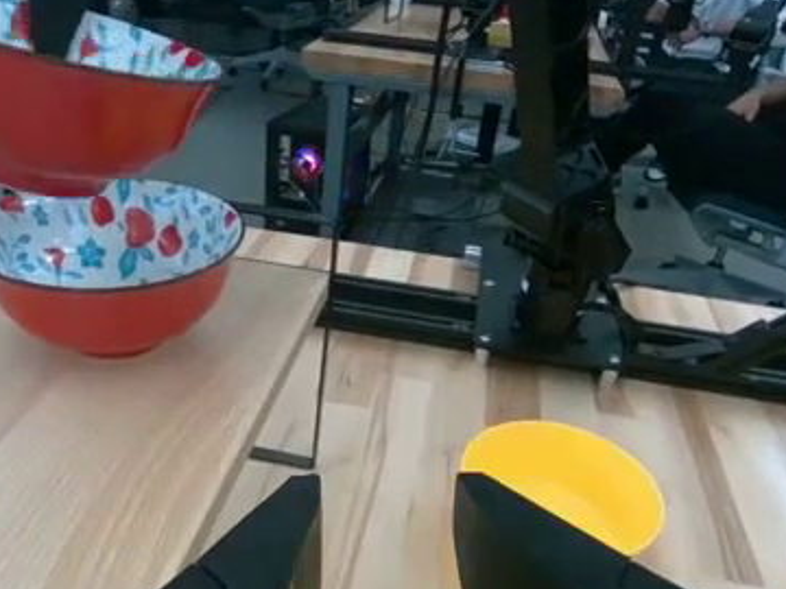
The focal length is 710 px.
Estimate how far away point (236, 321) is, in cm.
35.7
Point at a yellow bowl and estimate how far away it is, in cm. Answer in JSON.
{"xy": [566, 467], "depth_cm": 46.9}
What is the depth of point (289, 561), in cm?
7.5
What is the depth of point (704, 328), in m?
0.684
